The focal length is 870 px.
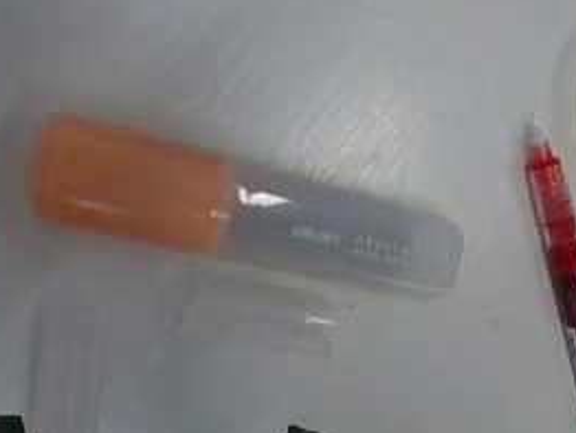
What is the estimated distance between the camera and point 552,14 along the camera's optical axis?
26.4cm

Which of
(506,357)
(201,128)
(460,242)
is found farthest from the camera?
(506,357)

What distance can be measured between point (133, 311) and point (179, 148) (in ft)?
0.137

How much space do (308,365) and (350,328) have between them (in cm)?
1.6

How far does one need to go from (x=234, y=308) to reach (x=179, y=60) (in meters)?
0.062

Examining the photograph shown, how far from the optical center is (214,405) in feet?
0.720

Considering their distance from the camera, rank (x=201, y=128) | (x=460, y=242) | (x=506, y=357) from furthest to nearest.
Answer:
1. (x=506, y=357)
2. (x=460, y=242)
3. (x=201, y=128)

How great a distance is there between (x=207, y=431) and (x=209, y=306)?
33mm

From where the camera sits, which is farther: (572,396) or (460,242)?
(572,396)

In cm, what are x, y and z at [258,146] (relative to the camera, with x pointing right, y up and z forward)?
(-0.8, 1.7, 22.1)

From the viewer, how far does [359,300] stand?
239 millimetres

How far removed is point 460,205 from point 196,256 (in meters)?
0.082

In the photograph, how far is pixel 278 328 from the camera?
0.742ft

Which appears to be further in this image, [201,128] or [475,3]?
[475,3]

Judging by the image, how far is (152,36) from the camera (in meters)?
0.206

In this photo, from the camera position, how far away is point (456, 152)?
251mm

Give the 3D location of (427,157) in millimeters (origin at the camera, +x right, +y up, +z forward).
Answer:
(37, 15, 247)

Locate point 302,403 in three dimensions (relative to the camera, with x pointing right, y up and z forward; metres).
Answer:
(0.004, -0.051, 0.232)

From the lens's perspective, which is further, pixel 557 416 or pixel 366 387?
pixel 557 416

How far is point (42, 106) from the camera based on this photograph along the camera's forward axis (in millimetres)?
194

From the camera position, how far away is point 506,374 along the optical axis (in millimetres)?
267

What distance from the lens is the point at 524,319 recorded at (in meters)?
0.269

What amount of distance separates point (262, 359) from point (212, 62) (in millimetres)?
76
